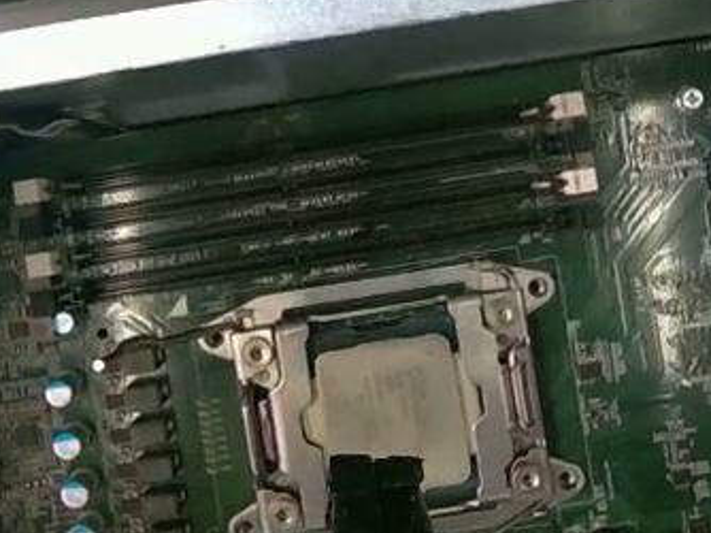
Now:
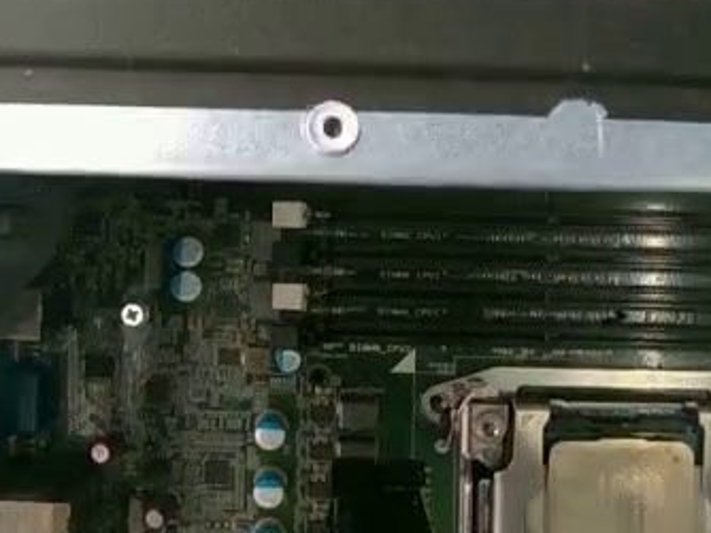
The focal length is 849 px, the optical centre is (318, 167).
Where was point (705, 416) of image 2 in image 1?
[456, 306]
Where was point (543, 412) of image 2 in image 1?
[303, 329]
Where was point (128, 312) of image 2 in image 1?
out of view
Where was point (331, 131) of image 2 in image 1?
out of view
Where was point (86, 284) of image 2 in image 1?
out of view
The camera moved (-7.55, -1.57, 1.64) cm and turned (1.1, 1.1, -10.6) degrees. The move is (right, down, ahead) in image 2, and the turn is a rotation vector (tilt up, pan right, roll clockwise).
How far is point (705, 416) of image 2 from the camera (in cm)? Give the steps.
Match in image 1: (456, 306)
Lens distortion: small
With the camera's turn undone = (456, 306) rotated by (-1.1, -1.1, 10.6) degrees = (410, 344)
Shift in x = 410 - 705 = -295 px
Pixels from centre = 410 - 318 = 92 px
Depth = (focal length × move right - pixels from centre × move ahead) / shift = (849 × (-7.55) - 92 × 1.64) / (-295) = (-6409.95 - 150.88) / (-295) = -6560.83 / (-295) = 22.2 cm
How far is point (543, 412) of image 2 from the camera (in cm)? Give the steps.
Match in image 1: (303, 329)
Lens distortion: small
With the camera's turn undone = (303, 329) rotated by (-1.1, -1.1, 10.6) degrees = (255, 339)
Shift in x = 255 - 543 = -288 px
Pixels from centre = 255 - 318 = -63 px
Depth = (focal length × move right - pixels from centre × move ahead) / shift = (849 × (-7.55) - (-63) × 1.64) / (-288) = (-6409.95 - (-103.32)) / (-288) = -6306.63 / (-288) = 21.9 cm
